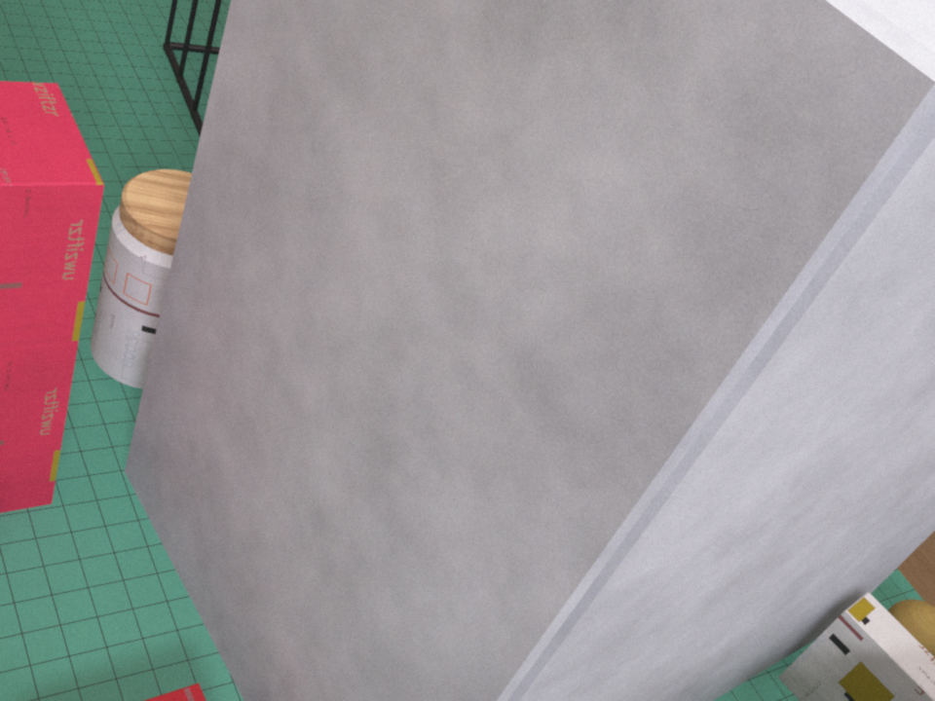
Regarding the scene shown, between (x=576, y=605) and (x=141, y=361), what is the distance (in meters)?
0.368

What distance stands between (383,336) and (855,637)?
14.81 inches

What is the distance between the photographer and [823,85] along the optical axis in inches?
8.96

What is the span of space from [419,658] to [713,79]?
0.237m

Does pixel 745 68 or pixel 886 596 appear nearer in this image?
pixel 745 68

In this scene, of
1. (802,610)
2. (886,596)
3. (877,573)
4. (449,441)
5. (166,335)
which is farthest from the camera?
(886,596)

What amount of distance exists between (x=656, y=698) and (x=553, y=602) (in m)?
0.212

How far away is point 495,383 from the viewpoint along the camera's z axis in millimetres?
329

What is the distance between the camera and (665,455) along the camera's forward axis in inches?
11.02

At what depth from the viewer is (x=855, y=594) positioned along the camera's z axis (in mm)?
637

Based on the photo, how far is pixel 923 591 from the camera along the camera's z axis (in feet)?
6.768

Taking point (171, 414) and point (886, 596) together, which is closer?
point (171, 414)

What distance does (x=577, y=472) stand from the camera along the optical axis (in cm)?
30.7

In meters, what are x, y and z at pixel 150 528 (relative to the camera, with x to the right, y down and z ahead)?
(-0.169, 0.095, 0.569)

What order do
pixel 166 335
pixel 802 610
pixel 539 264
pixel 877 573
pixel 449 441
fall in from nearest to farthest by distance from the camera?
1. pixel 539 264
2. pixel 449 441
3. pixel 166 335
4. pixel 802 610
5. pixel 877 573

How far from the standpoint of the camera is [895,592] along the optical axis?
743 millimetres

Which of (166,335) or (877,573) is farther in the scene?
(877,573)

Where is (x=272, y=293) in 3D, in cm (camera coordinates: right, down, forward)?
(-7.8, -2.3, 42.7)

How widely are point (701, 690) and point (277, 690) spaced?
227 millimetres

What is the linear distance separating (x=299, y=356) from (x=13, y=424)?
0.172 m

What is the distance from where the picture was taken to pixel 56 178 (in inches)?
16.56

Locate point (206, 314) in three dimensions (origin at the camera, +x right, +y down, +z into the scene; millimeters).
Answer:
(-116, -16, 476)

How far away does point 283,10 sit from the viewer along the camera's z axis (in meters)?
0.385
